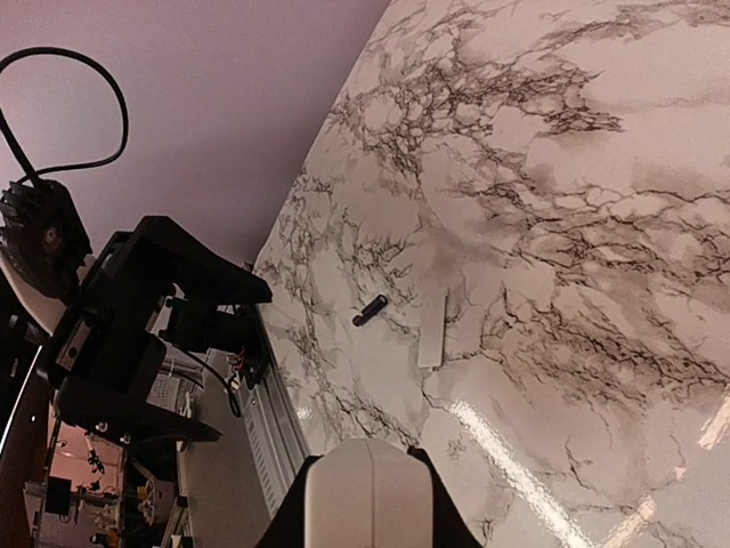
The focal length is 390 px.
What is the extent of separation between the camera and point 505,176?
0.280 meters

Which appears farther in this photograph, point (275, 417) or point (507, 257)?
point (275, 417)

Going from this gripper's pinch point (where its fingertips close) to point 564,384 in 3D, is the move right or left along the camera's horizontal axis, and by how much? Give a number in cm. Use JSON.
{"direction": "right", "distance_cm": 11.5}

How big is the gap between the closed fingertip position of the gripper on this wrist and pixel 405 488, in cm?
4.6

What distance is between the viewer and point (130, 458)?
2920 millimetres

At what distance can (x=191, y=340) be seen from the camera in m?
0.543

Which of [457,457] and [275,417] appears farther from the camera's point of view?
[275,417]

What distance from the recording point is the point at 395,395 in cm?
30.9

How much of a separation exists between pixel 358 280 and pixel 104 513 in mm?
3290

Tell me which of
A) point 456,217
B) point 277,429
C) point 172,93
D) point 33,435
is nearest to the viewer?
point 456,217

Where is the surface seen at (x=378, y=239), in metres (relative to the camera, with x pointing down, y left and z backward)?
(-0.033, -0.023, -0.403)

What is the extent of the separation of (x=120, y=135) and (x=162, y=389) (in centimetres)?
71.3

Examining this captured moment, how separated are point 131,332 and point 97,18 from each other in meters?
0.655

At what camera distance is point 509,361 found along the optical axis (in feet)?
0.759

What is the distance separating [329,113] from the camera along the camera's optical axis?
72.1cm

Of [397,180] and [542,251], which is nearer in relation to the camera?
[542,251]

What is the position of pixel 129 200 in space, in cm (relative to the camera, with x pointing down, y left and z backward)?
(-13.4, 42.9, -65.3)

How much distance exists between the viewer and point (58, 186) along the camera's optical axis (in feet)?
0.435

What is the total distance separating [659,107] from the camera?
7.02 inches

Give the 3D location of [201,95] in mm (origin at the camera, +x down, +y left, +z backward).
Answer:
(-320, 281, -630)

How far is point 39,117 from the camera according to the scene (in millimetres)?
520

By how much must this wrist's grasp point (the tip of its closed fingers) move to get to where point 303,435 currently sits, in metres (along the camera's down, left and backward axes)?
(0.129, 0.060, -0.313)

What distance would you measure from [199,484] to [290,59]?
2.797 ft

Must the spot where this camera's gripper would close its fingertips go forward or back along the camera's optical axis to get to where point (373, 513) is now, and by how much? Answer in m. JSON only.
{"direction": "back", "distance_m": 0.044}

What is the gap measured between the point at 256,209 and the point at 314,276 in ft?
1.021

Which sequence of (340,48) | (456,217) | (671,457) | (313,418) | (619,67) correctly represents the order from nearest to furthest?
(671,457), (619,67), (456,217), (313,418), (340,48)

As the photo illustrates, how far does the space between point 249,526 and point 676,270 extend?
55.3cm
